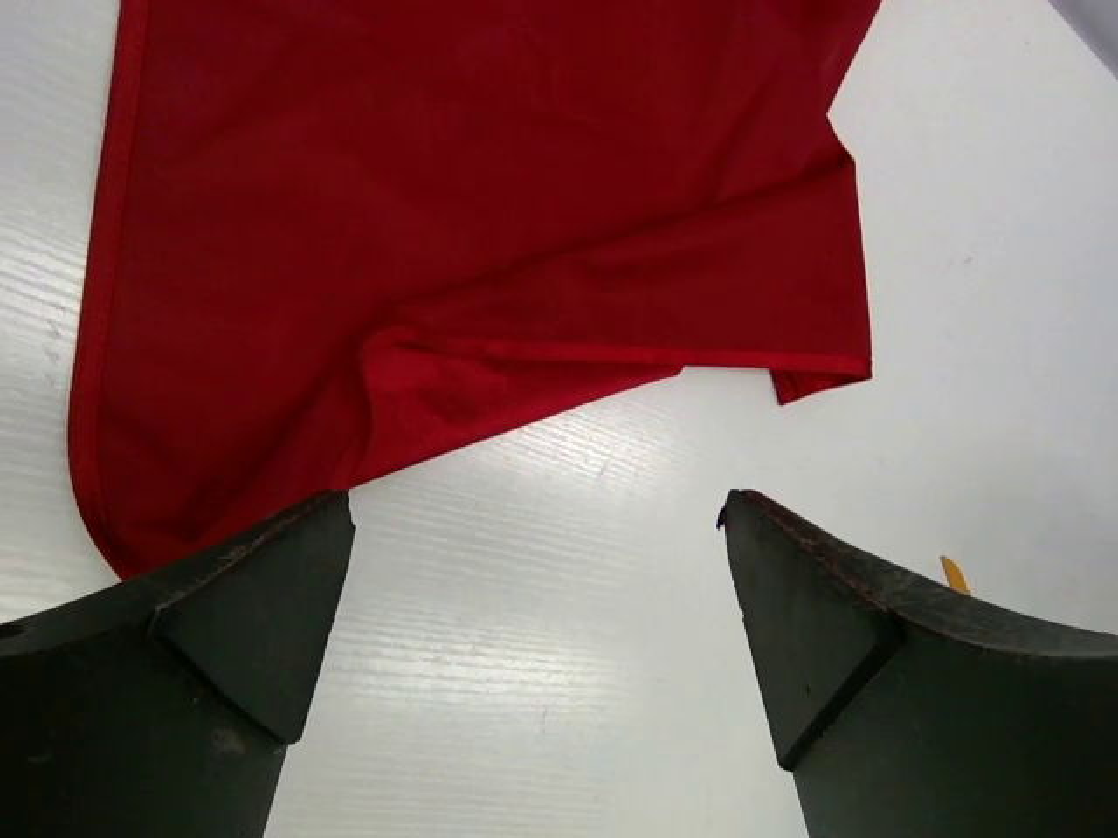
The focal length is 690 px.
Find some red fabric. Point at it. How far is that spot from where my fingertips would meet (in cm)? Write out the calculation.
Where the fingertips would meet: at (537, 503), depth ≈ 14.9 cm
Red fabric: at (402, 227), depth ≈ 26.2 cm
Ahead = object depth − fingertip depth = 26.2 − 14.9 = 11.3 cm
Right of the fingertips ≈ -5.6 cm
Down from the fingertips ≈ -9.4 cm
Straight-line distance = √(ahead² + right² + down²) = √(11.3² + (-5.6)² + (-9.4)²) = 15.7 cm
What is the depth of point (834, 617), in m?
0.09
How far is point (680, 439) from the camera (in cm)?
33.5
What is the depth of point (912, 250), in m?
0.41
